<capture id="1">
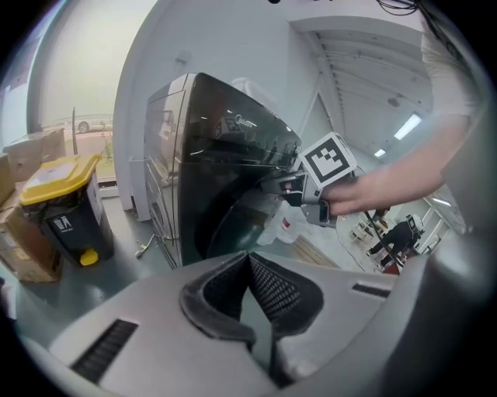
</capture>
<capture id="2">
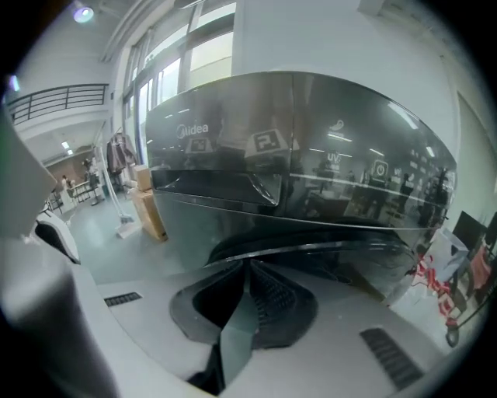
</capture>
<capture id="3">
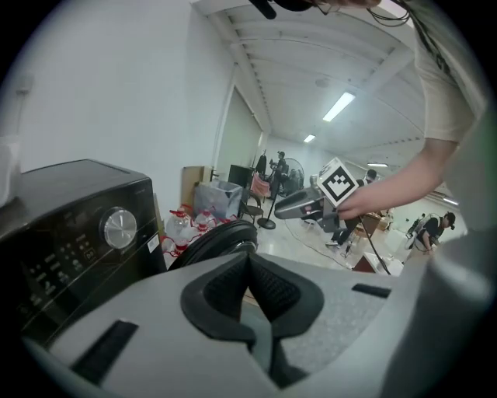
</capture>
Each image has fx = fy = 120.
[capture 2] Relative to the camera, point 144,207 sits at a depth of 79 centimeters.
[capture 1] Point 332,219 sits 19 centimeters from the camera.
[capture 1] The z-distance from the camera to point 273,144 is 31 centimeters.
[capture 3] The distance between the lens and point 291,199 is 30 centimeters.
